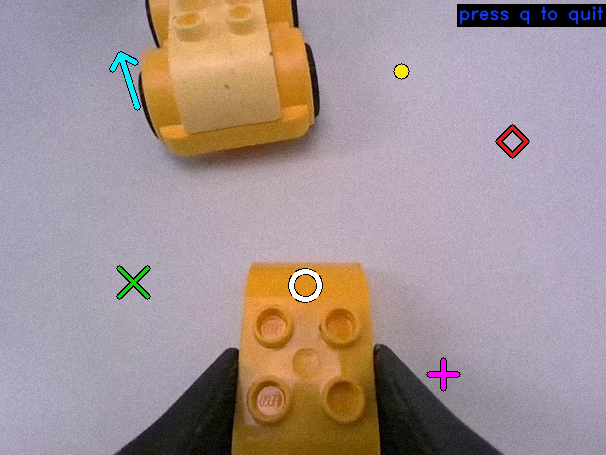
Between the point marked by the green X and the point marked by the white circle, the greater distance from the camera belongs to the point marked by the green X.
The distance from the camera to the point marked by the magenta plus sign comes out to 0.103 meters.
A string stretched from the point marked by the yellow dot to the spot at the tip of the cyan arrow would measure 0.130 meters.
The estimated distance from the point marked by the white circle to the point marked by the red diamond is 0.103 meters.
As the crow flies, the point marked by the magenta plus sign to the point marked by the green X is 0.098 meters.
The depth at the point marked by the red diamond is 0.139 meters.
